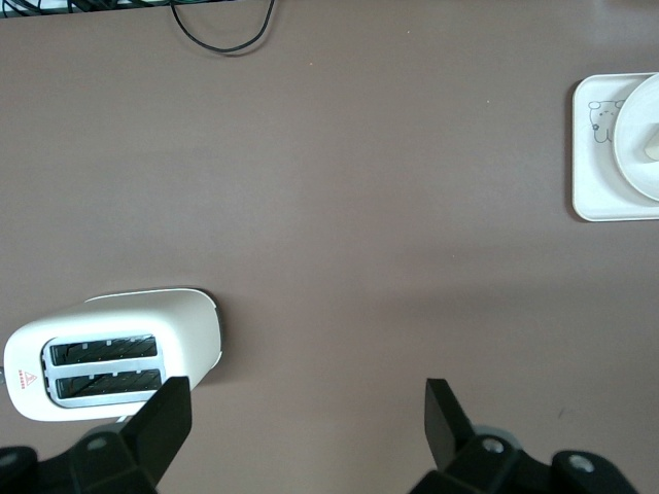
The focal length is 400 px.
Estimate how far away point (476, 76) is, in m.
0.61
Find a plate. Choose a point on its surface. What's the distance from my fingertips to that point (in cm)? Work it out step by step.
Where the fingertips would meet: at (307, 402), depth ≈ 16.4 cm
Plate: at (636, 124), depth ≈ 60.2 cm
Ahead = object depth - fingertip depth = 60.2 - 16.4 = 43.8 cm
Right of the fingertips ≈ 47.3 cm
Down from the fingertips ≈ -25.6 cm
Distance = √(ahead² + right² + down²) = √(43.8² + 47.3² + (-25.6)²) = 69.4 cm
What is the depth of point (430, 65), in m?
0.61
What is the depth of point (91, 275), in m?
0.63
